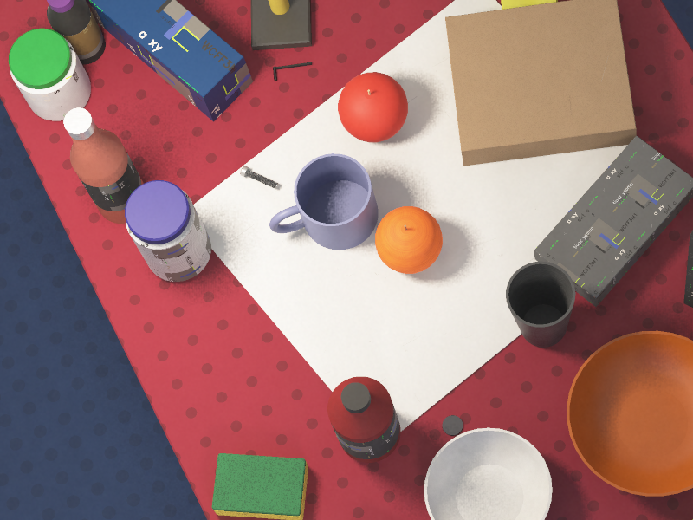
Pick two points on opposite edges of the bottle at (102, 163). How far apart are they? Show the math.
Actual size ≈ 5.9 cm
Opposite edges: (79, 178), (125, 150)
Apparent size = √((125 - 79)² + (178 - 150)²) = 54 px
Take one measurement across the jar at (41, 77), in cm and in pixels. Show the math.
Actual size ≈ 7.6 cm
Opposite edges: (20, 90), (77, 56)
Apparent size = √((77 - 20)² + (90 - 56)²) = 66 px
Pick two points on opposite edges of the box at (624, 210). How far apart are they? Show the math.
Actual size ≈ 17.3 cm
Opposite edges: (569, 274), (669, 160)
Apparent size = √((669 - 569)² + (274 - 160)²) = 152 px
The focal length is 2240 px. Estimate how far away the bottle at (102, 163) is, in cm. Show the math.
Depth = focal length · actual size / apparent size = 2240 · 5.9 / 54 = 244.7 cm
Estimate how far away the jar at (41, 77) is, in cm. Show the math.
Depth = focal length · actual size / apparent size = 2240 · 7.6 / 66 = 257.9 cm
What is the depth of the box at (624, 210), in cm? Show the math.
Depth = focal length · actual size / apparent size = 2240 · 17.3 / 152 = 254.9 cm
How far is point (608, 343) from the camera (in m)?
2.411
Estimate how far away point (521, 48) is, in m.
2.537
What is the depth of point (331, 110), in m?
2.588
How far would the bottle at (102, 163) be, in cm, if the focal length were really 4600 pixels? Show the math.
Depth = focal length · actual size / apparent size = 4600 · 5.9 / 54 = 502.6 cm
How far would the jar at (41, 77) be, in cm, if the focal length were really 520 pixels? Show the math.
Depth = focal length · actual size / apparent size = 520 · 7.6 / 66 = 59.9 cm
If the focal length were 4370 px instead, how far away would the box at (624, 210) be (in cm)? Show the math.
Depth = focal length · actual size / apparent size = 4370 · 17.3 / 152 = 497.4 cm
